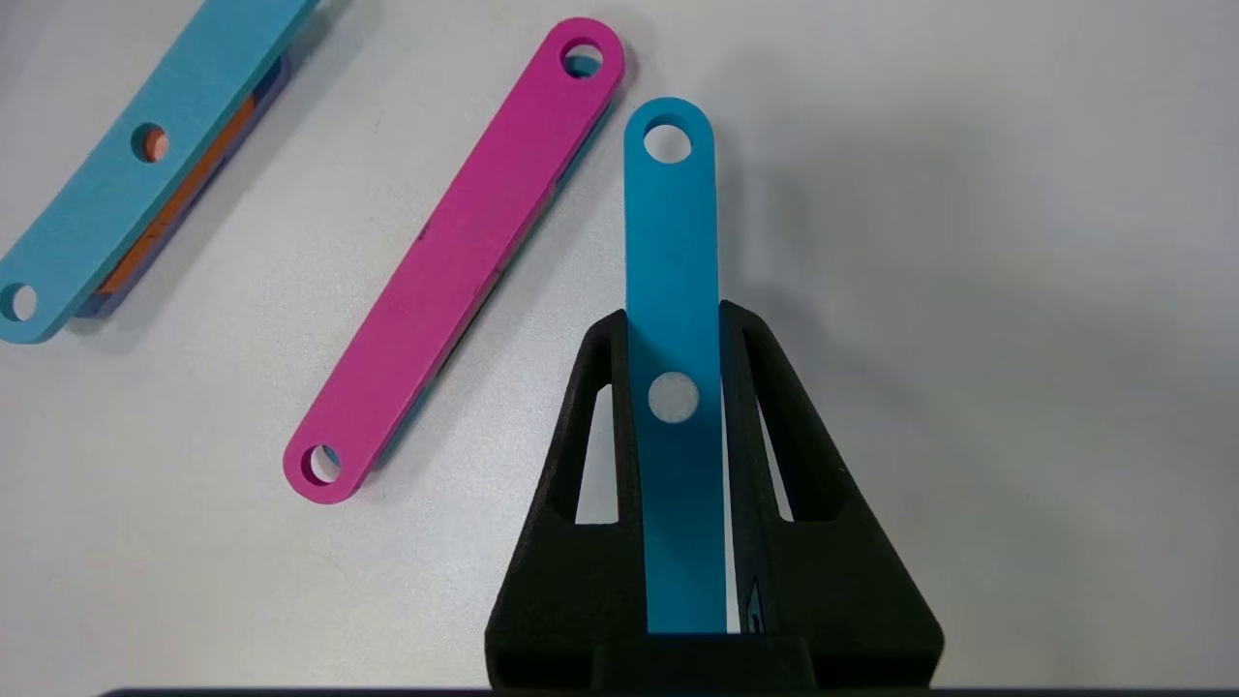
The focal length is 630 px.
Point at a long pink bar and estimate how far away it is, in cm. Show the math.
Pixel: (500, 190)
Edges: (417, 237), (492, 285)
Size in pixels = sqrt((492 - 417)^2 + (285 - 237)^2) = 89 px
Physical size: about 2.0 cm
Depth = focal length * physical size / size in pixels = 630 * 2.0 / 89 = 14.2 cm
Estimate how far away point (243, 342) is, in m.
0.160
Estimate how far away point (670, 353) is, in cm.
12.3
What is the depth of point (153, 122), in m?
0.149
